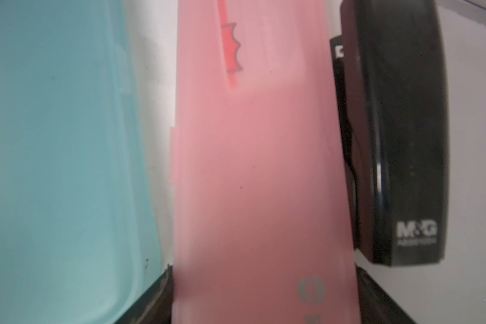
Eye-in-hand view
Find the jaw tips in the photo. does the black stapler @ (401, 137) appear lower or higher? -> Higher.
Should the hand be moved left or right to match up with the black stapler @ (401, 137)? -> Right.
